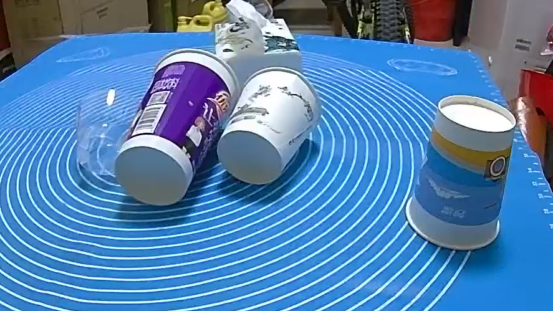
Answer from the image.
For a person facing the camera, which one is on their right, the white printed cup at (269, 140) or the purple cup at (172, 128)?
the purple cup

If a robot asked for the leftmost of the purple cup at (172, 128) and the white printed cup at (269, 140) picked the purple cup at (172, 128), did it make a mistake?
no

